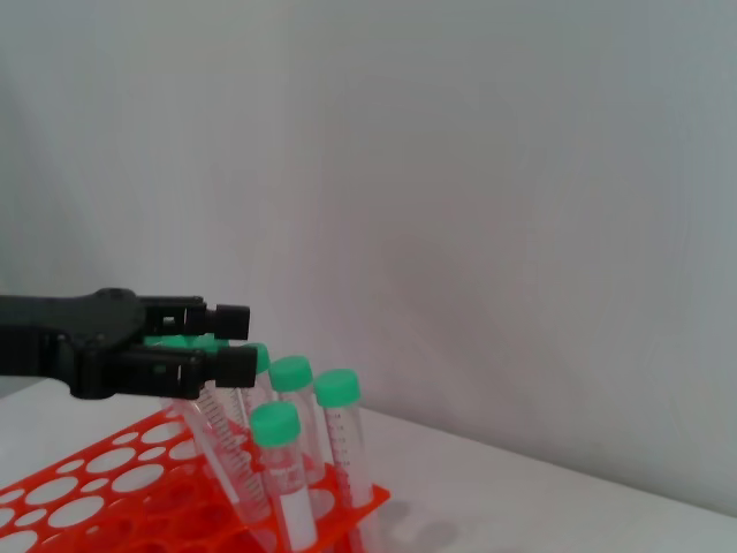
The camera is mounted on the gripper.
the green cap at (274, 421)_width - 2 cm
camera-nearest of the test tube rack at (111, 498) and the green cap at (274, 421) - the green cap
